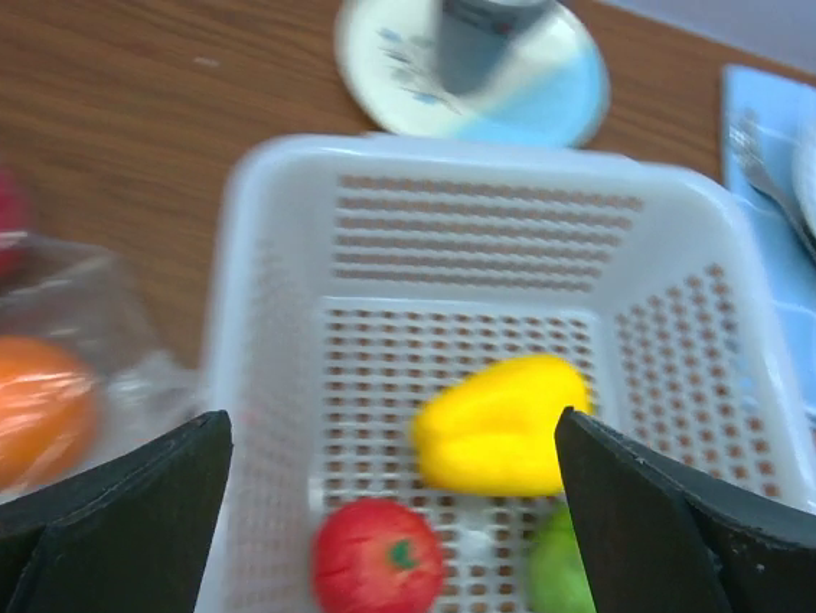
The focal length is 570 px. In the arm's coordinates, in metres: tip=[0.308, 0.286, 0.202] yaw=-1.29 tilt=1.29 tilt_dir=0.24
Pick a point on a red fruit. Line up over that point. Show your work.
Red fruit: pixel (377, 570)
Spot straight below the gripper: (359, 504)
Offset right in the picture ≈ 0.008 m
Offset up in the picture ≈ -0.030 m
Picture right, in the arm's axes = (cos(yaw), sin(yaw)) = (cos(-1.29), sin(-1.29)) = (0.277, -0.961)
Picture up, in the arm's axes = (-sin(yaw), cos(yaw)) = (0.961, 0.277)
Move = offset right × picture right + offset up × picture up = 0.008 × (0.277, -0.961) + (-0.030) × (0.961, 0.277) = (-0.027, -0.016) m
Target = tip + move = (0.308, 0.286) + (-0.027, -0.016) = (0.281, 0.270) m
Distance to move = √((-0.027)² + (-0.016)²) = 0.031 m
Lined up to begin with (within 0.02 m)? 0.031 ≥ 0.02, so no
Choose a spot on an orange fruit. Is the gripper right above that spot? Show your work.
Orange fruit: pixel (12, 414)
Spot straight below the gripper: (359, 504)
Offset right in the picture ≈ -0.163 m
Offset up in the picture ≈ 0.037 m
Picture right, in the arm's axes = (cos(yaw), sin(yaw)) = (cos(-1.29), sin(-1.29)) = (0.277, -0.961)
Picture up, in the arm's axes = (-sin(yaw), cos(yaw)) = (0.961, 0.277)
Move = offset right × picture right + offset up × picture up = -0.163 × (0.277, -0.961) + 0.037 × (0.961, 0.277) = (-0.010, 0.167) m
Target = tip + move = (0.308, 0.286) + (-0.010, 0.167) = (0.298, 0.453) m
Distance to move = √((-0.010)² + 0.167²) = 0.167 m
Lined up (within 0.02 m)? 0.167 ≥ 0.02, so no
